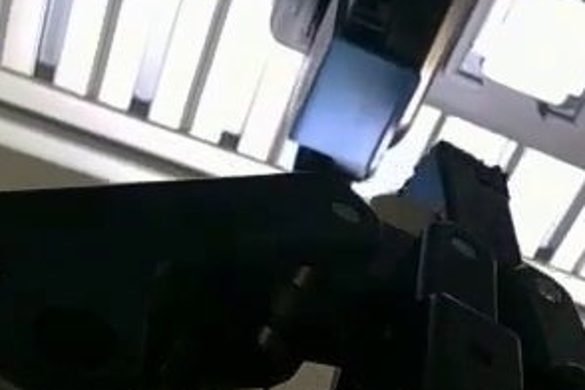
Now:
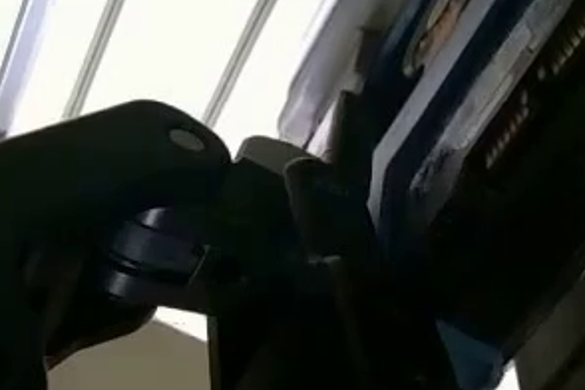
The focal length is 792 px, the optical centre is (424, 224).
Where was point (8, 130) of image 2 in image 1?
[57, 65]
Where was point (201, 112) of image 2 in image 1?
[208, 28]
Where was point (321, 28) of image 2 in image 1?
out of view
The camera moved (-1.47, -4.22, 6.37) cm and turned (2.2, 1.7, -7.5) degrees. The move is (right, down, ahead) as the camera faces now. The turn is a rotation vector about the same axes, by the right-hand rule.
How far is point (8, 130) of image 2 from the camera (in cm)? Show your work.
In image 1: (57, 65)
Lens distortion: small
With the camera's turn undone = (57, 65) rotated by (-2.2, -1.7, 7.5) degrees = (53, 46)
Disparity in y = 46 - 130 = -84 px
Pixels from centre = 46 - 224 = -178 px
Depth = (focal length · move down - pixels from centre · move ahead) / disparity = (792 · (-4.22) - (-178) · 6.37) / (-84) = (-3342.24 - (-1133.86)) / (-84) = -2208.38 / (-84) = 26.3 cm
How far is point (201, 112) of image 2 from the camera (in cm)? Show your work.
In image 1: (208, 28)
Lens distortion: small
With the camera's turn undone = (208, 28) rotated by (-2.2, -1.7, 7.5) degrees = (210, 31)
Disparity in y = 31 - 112 = -81 px
Pixels from centre = 31 - 224 = -193 px
Depth = (focal length · move down - pixels from centre · move ahead) / disparity = (792 · (-4.22) - (-193) · 6.37) / (-81) = (-3342.24 - (-1229.41)) / (-81) = -2112.83 / (-81) = 26.1 cm
